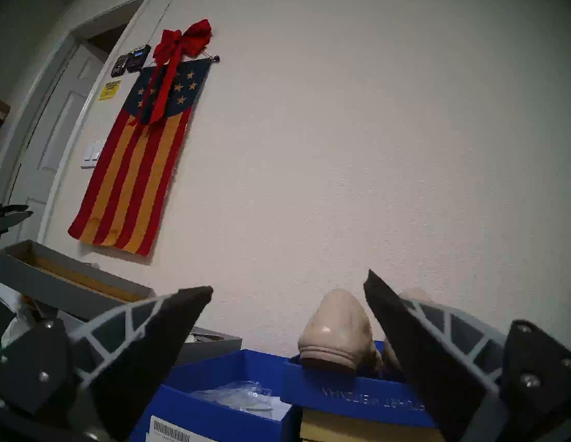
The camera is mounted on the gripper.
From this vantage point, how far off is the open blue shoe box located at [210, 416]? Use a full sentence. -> Along the camera's viewing axis, the open blue shoe box located at [210, 416] is 0.203m out.
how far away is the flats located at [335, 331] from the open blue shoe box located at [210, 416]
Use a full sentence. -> distance from the open blue shoe box located at [210, 416] to the flats located at [335, 331] is roughly 0.140m
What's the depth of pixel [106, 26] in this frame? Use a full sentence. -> The estimated depth of pixel [106, 26] from the camera is 1.358m.
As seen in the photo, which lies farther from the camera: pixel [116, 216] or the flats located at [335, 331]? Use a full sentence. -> In this photo, of pixel [116, 216] and the flats located at [335, 331], the more distant one is pixel [116, 216].
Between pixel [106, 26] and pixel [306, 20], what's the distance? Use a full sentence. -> The straight-line distance between pixel [106, 26] and pixel [306, 20] is 1.522m.
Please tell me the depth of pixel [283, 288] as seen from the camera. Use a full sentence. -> The camera sees pixel [283, 288] at a depth of 0.589m.
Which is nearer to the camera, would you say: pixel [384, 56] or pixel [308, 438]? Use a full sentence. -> When pixel [384, 56] and pixel [308, 438] are compared by distance to the camera, the closer is pixel [308, 438].
